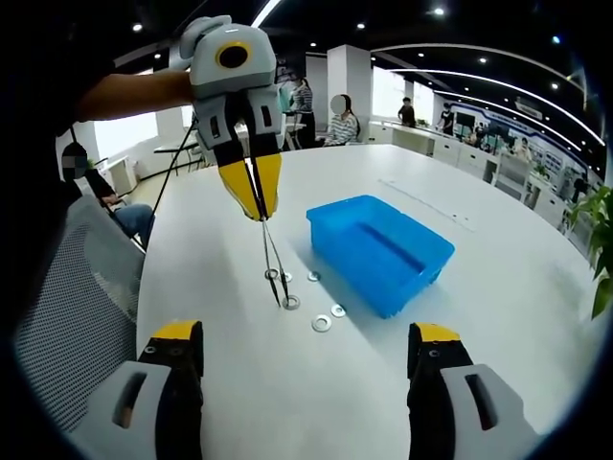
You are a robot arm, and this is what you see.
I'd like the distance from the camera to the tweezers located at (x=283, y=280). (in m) 0.235
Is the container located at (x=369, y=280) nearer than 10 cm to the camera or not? No
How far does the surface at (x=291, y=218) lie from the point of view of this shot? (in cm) 35.5
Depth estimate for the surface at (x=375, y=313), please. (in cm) 19.4
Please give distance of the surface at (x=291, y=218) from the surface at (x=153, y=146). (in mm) 4514
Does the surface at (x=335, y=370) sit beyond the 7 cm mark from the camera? Yes
